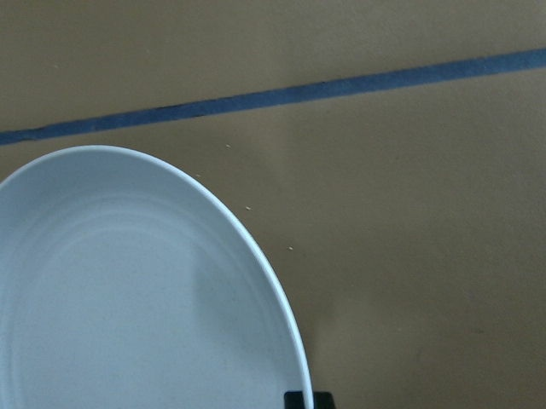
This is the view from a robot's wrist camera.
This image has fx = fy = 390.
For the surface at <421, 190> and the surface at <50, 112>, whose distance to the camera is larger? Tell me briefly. The surface at <50, 112>, it's more distant.
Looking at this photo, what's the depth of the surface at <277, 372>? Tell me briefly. Somewhere near 7.0 inches.
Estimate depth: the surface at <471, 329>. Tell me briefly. Roughly 8.1 inches.
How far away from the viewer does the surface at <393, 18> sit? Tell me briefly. 8.9 inches.
